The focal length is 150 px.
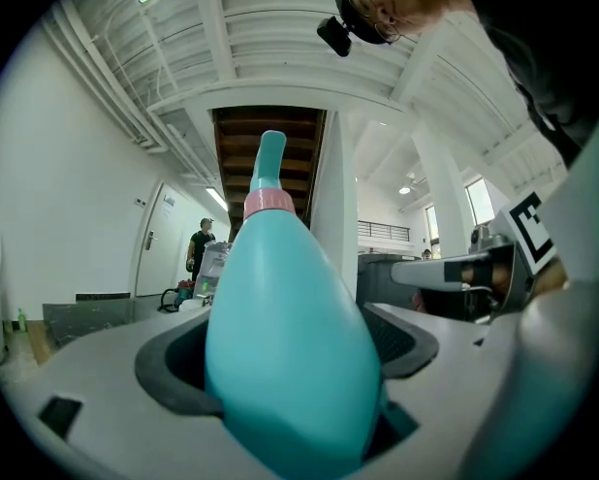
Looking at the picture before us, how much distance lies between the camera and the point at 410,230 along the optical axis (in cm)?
703.9

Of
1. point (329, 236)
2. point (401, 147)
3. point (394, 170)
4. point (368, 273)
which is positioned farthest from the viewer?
point (394, 170)

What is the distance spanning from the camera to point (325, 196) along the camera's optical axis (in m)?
1.549

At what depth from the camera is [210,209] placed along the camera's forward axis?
3759mm

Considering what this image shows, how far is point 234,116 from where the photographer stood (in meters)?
1.337

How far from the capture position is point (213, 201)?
3.839m

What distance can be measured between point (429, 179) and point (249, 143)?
1992 millimetres

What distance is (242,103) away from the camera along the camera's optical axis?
42.86 inches

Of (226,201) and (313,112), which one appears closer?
(313,112)

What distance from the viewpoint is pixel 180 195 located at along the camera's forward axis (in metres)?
2.496

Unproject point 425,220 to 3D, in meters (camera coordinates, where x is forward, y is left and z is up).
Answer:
(6.385, -6.778, 0.995)

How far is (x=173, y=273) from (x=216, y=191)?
1997mm

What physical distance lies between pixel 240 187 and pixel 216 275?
4.193 ft

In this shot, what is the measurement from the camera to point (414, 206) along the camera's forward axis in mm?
6677

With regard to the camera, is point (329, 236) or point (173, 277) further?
point (173, 277)

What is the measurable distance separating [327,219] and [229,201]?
5.193 feet

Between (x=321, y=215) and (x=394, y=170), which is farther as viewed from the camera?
(x=394, y=170)

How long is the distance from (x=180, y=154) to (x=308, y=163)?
2124 mm

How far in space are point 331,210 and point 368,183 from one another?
6.814 meters

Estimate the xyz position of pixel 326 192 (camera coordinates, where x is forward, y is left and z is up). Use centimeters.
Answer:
(150.6, -28.6, 50.9)

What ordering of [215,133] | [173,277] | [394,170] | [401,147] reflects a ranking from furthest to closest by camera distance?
[394,170], [401,147], [173,277], [215,133]

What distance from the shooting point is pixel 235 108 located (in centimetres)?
129.6

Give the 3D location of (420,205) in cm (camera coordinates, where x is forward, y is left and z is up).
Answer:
(649.2, -653.3, 184.8)
